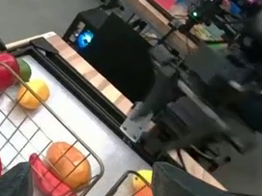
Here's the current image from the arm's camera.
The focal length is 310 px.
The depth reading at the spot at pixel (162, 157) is 2.5 feet.
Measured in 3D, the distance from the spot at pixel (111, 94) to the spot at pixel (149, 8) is 4.3 feet.
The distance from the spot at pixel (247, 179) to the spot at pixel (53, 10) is 8.9 feet.
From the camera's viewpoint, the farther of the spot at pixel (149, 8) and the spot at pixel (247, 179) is the spot at pixel (247, 179).
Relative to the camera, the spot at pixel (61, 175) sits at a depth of 1.6 feet.
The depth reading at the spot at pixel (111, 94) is 2.8 feet.
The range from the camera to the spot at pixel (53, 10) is 11.0 feet.
